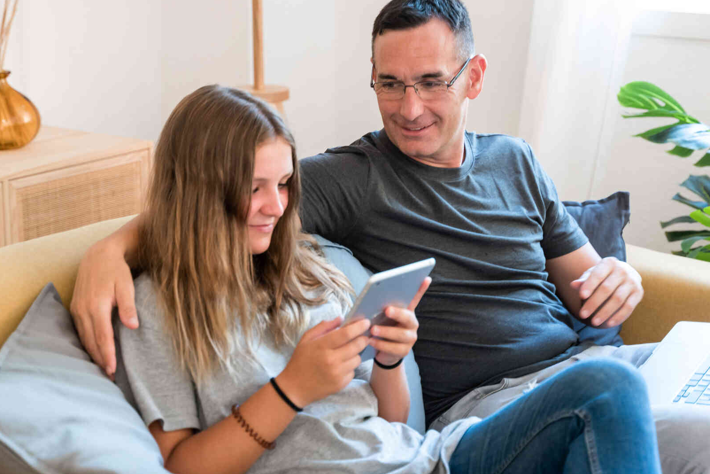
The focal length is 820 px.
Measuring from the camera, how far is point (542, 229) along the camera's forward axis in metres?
1.80

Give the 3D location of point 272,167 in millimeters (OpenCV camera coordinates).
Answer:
(-122, -103, 1225)

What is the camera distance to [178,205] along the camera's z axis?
1196mm

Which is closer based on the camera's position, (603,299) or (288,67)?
(603,299)

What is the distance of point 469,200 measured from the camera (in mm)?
1703

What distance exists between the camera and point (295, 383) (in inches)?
43.1

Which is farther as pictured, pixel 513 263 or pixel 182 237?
pixel 513 263

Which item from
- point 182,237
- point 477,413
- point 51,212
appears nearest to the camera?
point 182,237

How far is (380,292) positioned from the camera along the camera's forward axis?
1055 mm

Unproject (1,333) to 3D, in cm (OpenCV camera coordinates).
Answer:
(-50, 14, 117)

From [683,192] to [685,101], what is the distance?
312 millimetres

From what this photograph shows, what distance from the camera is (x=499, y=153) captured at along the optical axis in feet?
5.94

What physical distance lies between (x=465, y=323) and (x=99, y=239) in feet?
2.27

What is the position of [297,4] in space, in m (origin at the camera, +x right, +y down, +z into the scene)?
(-0.23, -0.94, 3.31)

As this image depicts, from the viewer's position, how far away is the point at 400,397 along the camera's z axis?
1.28m

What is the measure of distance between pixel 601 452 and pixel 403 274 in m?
0.34

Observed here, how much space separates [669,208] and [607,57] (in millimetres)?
567

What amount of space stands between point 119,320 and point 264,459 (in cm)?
28

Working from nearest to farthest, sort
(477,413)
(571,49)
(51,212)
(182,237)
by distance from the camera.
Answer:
1. (182,237)
2. (477,413)
3. (51,212)
4. (571,49)

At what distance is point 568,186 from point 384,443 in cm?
184

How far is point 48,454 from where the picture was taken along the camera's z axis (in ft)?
3.05

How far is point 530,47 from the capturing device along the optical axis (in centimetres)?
280

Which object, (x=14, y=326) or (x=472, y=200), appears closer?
(x=14, y=326)
